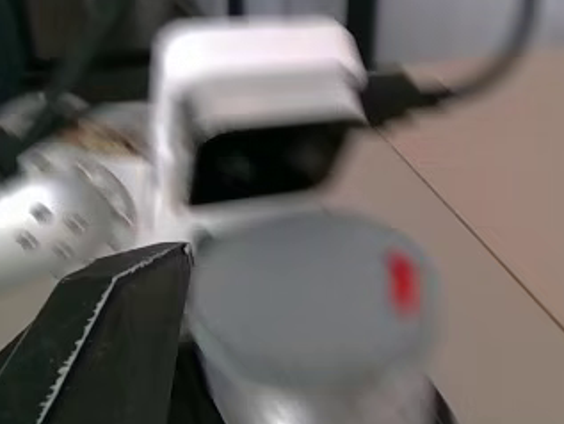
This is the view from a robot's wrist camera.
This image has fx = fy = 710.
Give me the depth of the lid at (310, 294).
The camera is 0.135 meters from the lid at (310, 294).
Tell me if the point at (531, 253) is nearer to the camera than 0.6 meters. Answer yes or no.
Yes
